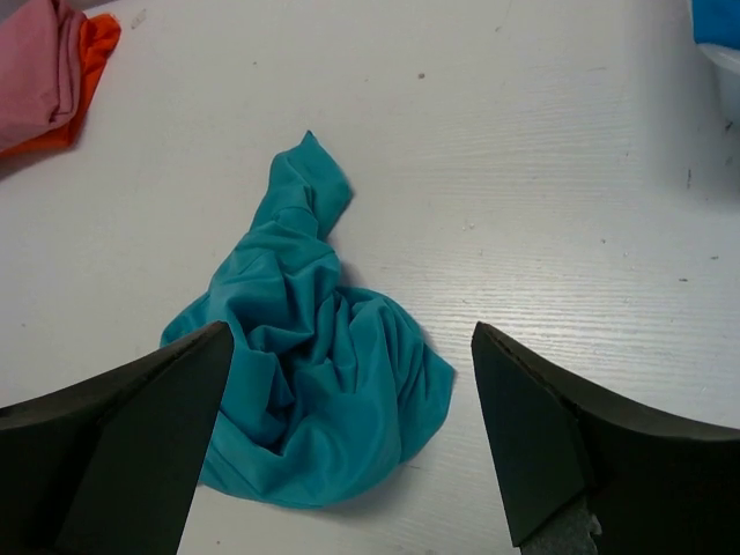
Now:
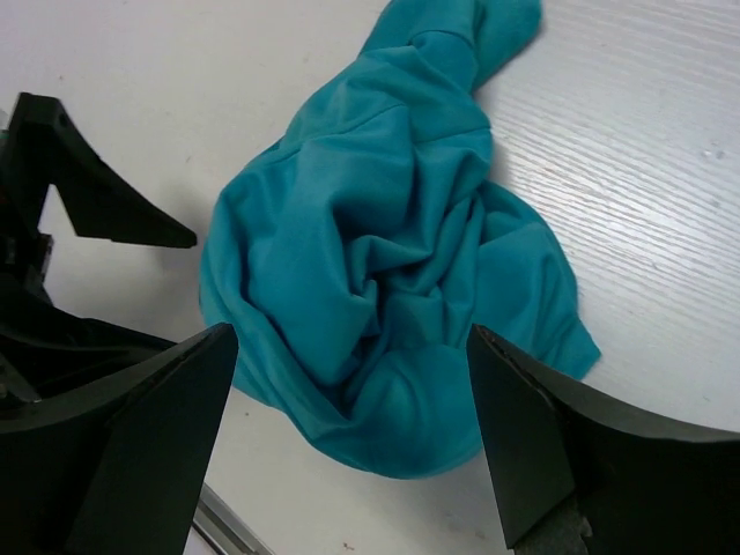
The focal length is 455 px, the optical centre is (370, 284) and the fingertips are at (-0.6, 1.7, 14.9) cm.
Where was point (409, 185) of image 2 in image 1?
[284, 293]
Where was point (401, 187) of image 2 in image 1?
[278, 294]
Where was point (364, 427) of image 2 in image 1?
[297, 462]
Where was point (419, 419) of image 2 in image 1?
[338, 453]
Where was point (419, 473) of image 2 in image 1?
[352, 496]
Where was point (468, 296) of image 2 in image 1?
[351, 358]
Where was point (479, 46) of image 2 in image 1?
[315, 212]
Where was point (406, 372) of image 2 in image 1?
[321, 424]
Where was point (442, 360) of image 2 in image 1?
[343, 404]
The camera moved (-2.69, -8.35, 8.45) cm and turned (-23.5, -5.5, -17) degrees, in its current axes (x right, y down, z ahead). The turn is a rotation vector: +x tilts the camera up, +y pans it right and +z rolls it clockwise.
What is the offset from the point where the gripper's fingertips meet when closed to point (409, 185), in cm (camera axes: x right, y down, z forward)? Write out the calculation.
Same point in image 1: (284, 293)
Lens distortion: small
Corrected for the turn = (284, 293) rotated by (23.5, 5.5, 17) degrees = (353, 79)
Disparity in y = 79 - 185 = -106 px
Pixels from centre = 79 - 284 = -205 px
Depth = (focal length * move down - pixels from centre * move ahead) / disparity = (455 * (-8.35) - (-205) * 8.45) / (-106) = (-3799.25 - (-1732.25)) / (-106) = -2067 / (-106) = 19.5 cm
Right of the camera = (x - centre x) * depth / focal length = (409 - 370) * 19.5 / 455 = 1.7 cm
Down from the camera = (y - centre y) * depth / focal length = (185 - 284) * 19.5 / 455 = -4.2 cm
From the fingertips = (right, down, depth) - fingertips = (1.7, -4.2, 19.5) - (-0.6, 1.7, 14.9) = (2.3, -5.9, 4.6) cm
If I closed now, would that point be between the fingertips? no
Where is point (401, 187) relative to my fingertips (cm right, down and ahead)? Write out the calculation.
Same point in image 1: (278, 294)
Lens distortion: small
Corrected for the turn = (278, 294) rotated by (23.5, 5.5, 17) degrees = (347, 78)
Disparity in y = 78 - 187 = -109 px
Pixels from centre = 78 - 284 = -206 px
Depth = (focal length * move down - pixels from centre * move ahead) / disparity = (455 * (-8.35) - (-206) * 8.45) / (-109) = (-3799.25 - (-1740.7)) / (-109) = -2058.55 / (-109) = 18.9 cm
Right of the camera = (x - centre x) * depth / focal length = (401 - 370) * 18.9 / 455 = 1.3 cm
Down from the camera = (y - centre y) * depth / focal length = (187 - 284) * 18.9 / 455 = -4.0 cm
From the fingertips = (right, down, depth) - fingertips = (1.3, -4.0, 18.9) - (-0.6, 1.7, 14.9) = (1.9, -5.7, 4.0) cm
If I closed now, would that point be between the fingertips? no
